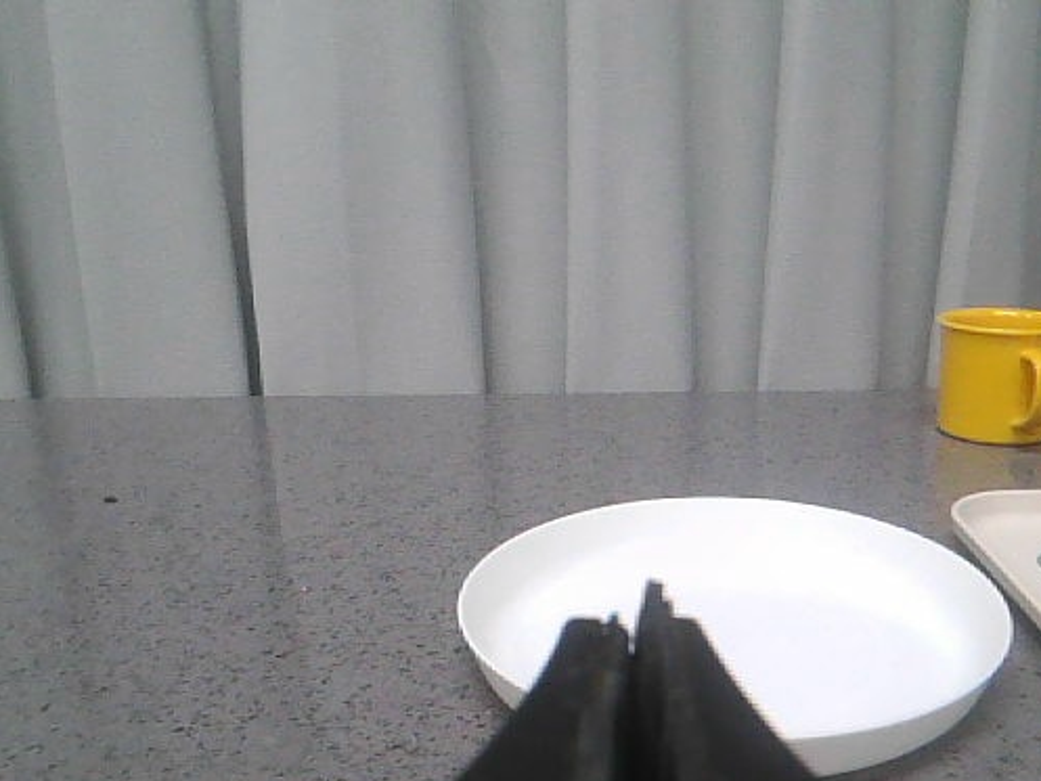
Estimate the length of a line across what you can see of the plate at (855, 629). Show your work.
Real size ~ 18.1 cm
Edges: (479, 563), (990, 677)
Size in the image = sqrt((990 - 479)**2 + (677 - 563)**2) = 524 px
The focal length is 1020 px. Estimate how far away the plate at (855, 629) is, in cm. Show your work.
Depth = focal length * real size / size in the image = 1020 * 18.1 / 524 = 35.2 cm
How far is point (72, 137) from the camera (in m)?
0.647
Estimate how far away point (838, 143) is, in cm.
67.1
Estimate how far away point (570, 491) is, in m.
0.527
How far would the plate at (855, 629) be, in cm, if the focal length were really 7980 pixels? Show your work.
Depth = focal length * real size / size in the image = 7980 * 18.1 / 524 = 275.6 cm
